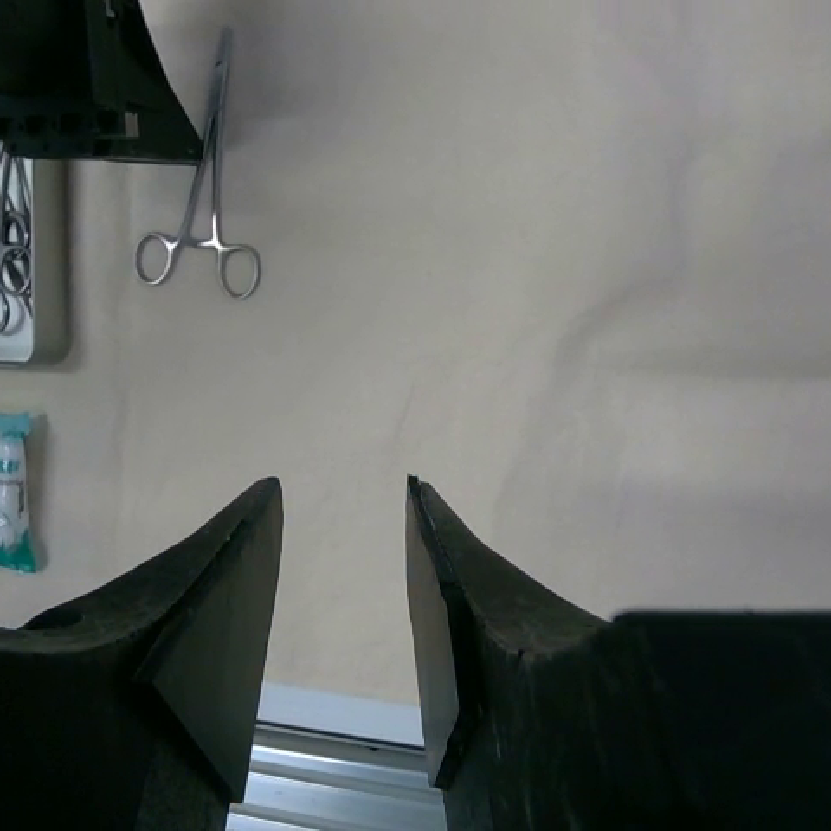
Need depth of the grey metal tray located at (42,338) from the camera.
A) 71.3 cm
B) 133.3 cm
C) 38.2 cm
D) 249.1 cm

C) 38.2 cm

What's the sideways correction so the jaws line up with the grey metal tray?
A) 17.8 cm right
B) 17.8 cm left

B) 17.8 cm left

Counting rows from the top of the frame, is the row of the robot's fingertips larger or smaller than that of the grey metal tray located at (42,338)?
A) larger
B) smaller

A) larger

